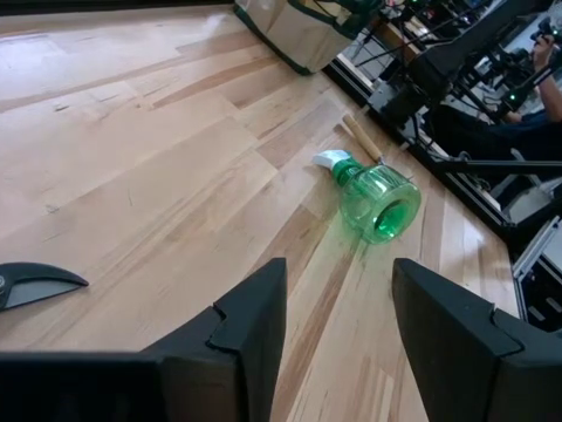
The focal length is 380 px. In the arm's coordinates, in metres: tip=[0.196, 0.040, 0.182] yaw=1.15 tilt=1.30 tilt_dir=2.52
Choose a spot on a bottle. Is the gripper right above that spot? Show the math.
Bottle: pixel (379, 204)
Where the gripper would land: below the image
Offset right in the image ≈ 0.160 m
Offset up in the image ≈ 0.261 m
Image right, in the arm's axes = (cos(yaw), sin(yaw)) = (cos(1.15), sin(1.15)) = (0.408, 0.913)
Image up, in the arm's axes = (-sin(yaw), cos(yaw)) = (-0.913, 0.408)
Move = offset right * image right + offset up * image up = 0.160 * (0.408, 0.913) + 0.261 * (-0.913, 0.408) = (-0.173, 0.253) m
Target = tip + move = (0.196, 0.040) + (-0.173, 0.253) = (0.023, 0.293) m
Length of the move = sqrt((-0.173)^2 + 0.253^2) = 0.306 m
Lined up (within 0.02 m)? 0.306 >= 0.02, so no
